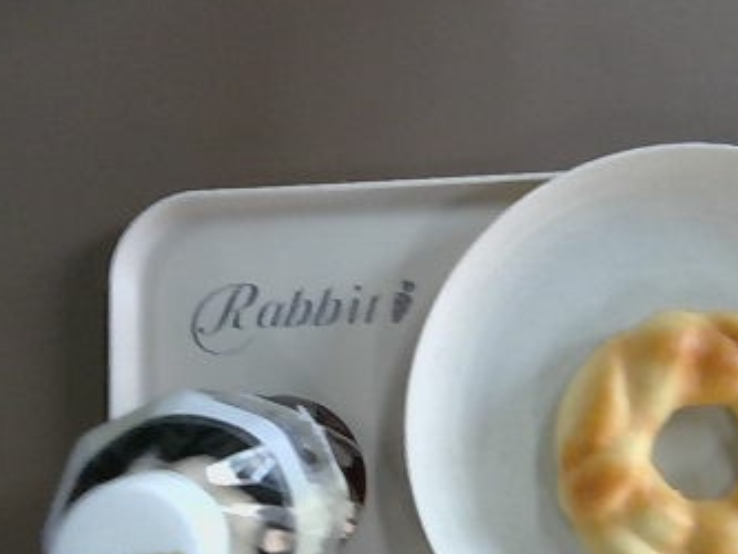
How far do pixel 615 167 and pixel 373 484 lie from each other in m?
0.146

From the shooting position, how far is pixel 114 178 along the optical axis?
1.339ft

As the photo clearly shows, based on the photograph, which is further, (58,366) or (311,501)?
(58,366)

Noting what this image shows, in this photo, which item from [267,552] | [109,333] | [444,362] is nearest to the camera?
[267,552]

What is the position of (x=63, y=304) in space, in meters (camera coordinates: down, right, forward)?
(0.011, -0.121, 0.402)

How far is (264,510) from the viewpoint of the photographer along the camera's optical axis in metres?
0.256

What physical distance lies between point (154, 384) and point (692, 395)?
19.8 centimetres

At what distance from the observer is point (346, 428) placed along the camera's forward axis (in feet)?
1.255

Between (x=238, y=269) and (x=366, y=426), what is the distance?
0.257 feet

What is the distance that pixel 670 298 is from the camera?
0.380m

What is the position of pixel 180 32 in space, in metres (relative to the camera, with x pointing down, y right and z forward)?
(-0.098, -0.076, 0.415)

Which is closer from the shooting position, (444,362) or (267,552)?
(267,552)

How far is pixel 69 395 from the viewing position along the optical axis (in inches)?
15.61

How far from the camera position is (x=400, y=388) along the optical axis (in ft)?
1.273

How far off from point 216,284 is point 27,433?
0.094m

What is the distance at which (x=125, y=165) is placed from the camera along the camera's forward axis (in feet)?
1.340

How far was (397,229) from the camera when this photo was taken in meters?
0.396

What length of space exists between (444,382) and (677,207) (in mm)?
104

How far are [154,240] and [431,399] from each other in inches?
4.92

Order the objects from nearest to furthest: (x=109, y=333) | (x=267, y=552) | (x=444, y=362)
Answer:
(x=267, y=552) < (x=444, y=362) < (x=109, y=333)

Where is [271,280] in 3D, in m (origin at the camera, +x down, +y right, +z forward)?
(0.001, -0.038, 0.396)

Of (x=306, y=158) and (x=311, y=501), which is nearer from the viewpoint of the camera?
(x=311, y=501)

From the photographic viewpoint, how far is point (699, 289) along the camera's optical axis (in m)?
0.380
